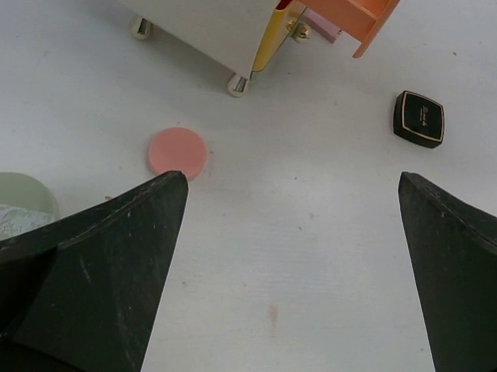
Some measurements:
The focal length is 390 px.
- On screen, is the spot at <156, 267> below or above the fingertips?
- Below.
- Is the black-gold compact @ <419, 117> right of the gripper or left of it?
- Right.
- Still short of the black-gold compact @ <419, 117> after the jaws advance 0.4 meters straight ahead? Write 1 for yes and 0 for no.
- 0
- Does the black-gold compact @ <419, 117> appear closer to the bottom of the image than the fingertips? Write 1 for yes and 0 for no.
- 0.
